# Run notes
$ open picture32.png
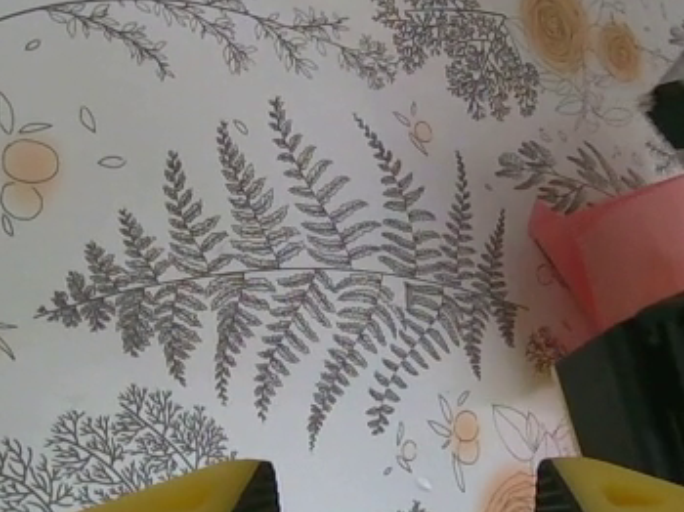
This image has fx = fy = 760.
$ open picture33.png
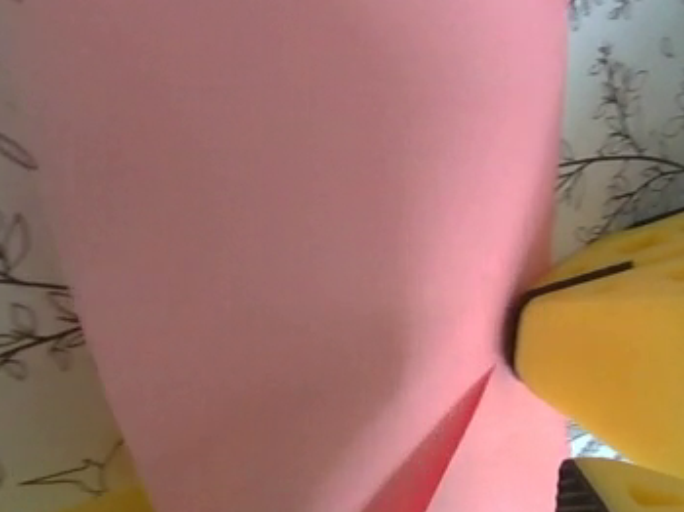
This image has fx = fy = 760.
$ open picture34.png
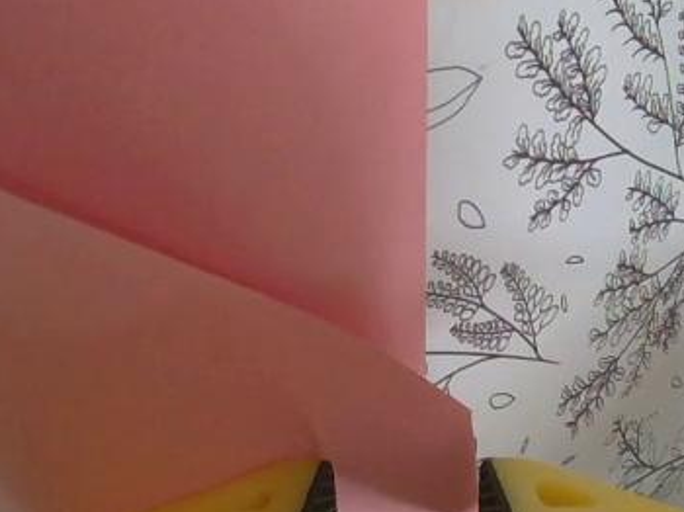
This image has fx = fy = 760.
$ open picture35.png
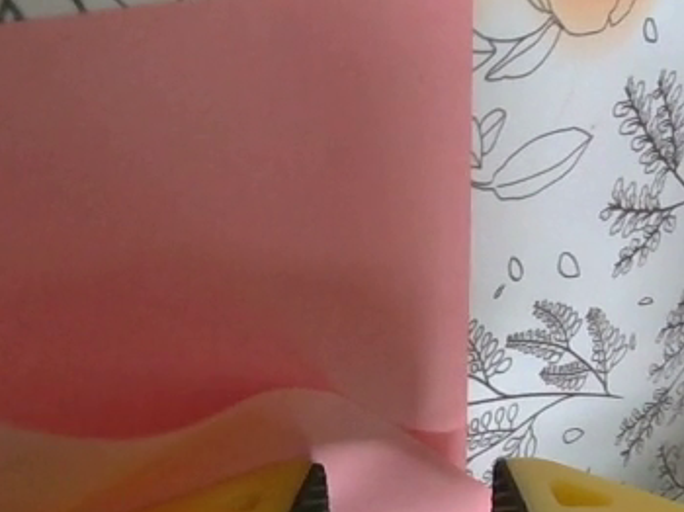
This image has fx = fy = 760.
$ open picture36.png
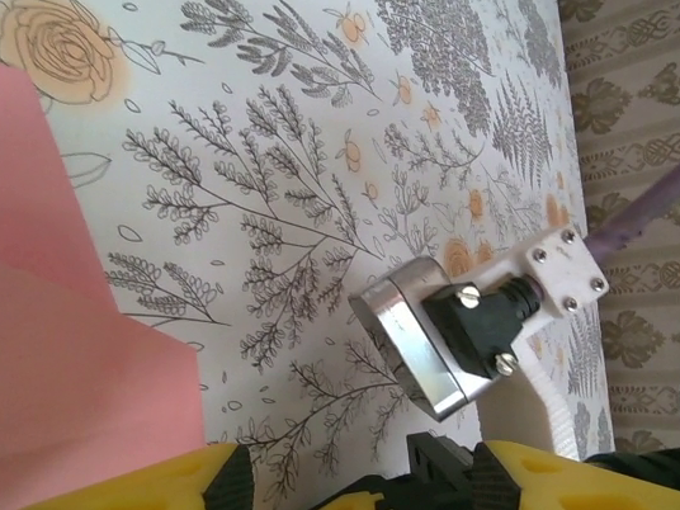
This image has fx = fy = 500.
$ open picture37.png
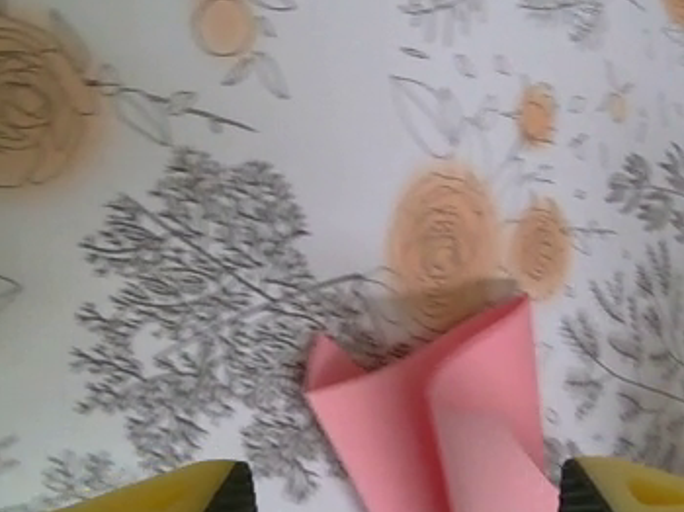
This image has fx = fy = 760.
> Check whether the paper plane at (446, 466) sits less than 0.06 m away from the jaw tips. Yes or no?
No.
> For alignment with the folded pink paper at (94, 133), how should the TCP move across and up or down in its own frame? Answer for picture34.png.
0.030 m to the left and 0.047 m up.
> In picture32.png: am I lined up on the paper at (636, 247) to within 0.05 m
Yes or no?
No.
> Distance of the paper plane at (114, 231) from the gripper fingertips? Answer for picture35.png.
0.050 m from the fingertips.
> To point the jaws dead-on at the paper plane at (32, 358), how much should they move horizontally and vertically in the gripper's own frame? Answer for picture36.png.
The offset is 0.074 m to the left and 0.009 m up.
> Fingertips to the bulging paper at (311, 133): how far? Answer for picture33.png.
The fingertips are 0.046 m from the bulging paper at (311, 133).
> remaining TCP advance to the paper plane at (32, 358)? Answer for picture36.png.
0.022 m in the pointing direction.
